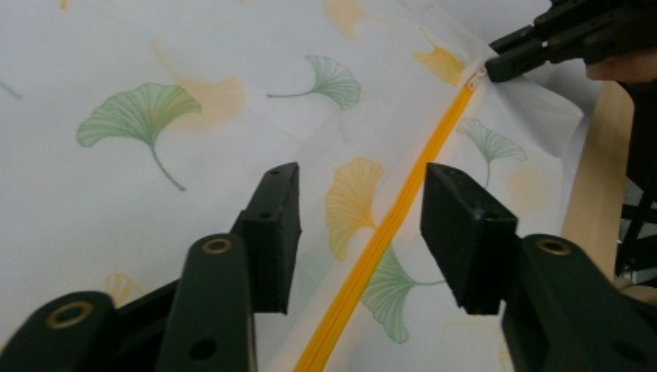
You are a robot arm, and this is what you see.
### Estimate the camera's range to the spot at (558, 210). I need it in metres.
0.245

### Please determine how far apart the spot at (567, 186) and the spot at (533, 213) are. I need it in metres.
0.064

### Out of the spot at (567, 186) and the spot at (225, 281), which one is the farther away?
spot at (567, 186)

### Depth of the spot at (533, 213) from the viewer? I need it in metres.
0.229

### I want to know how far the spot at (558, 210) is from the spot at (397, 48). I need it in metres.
0.167

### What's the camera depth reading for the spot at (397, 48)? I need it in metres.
0.248

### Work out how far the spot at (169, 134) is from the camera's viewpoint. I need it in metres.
0.165

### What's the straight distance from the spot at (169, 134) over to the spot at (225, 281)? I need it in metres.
0.127

